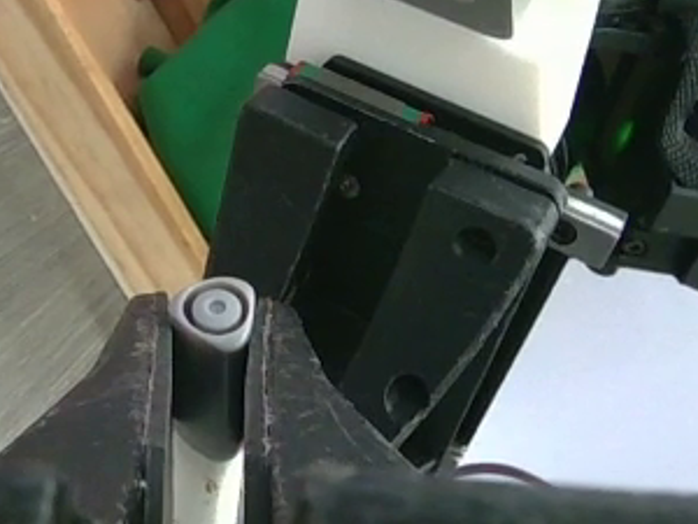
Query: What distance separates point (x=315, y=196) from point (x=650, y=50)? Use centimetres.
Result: Around 11.3 centimetres.
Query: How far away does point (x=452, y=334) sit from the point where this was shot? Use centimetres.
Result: Around 17.6 centimetres.
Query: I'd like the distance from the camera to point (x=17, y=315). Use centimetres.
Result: Around 40.3 centimetres.
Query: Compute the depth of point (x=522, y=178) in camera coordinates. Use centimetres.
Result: Around 17.5 centimetres.
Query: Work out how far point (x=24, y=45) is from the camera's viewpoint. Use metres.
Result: Around 0.436 metres.
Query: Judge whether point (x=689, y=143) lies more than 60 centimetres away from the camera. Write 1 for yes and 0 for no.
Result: 0
